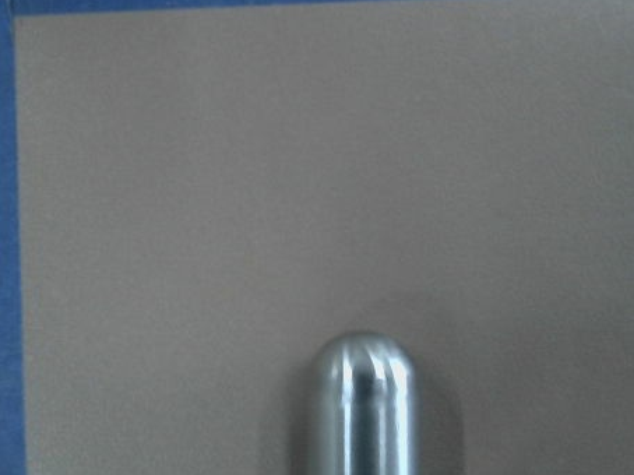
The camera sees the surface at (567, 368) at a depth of 15 cm.
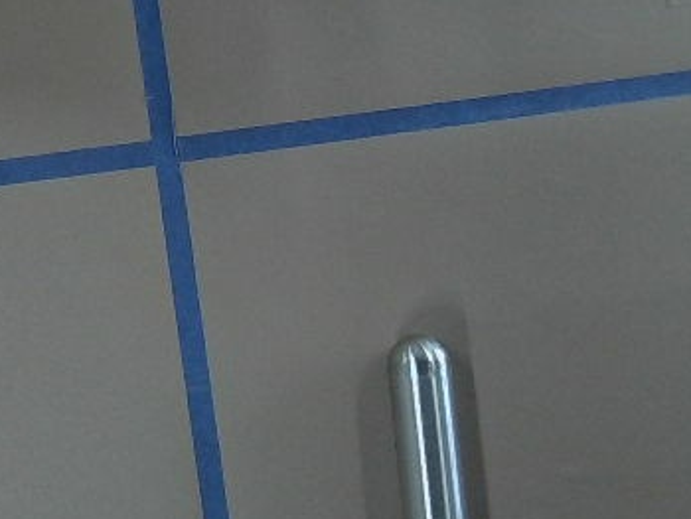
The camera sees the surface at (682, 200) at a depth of 38 cm.
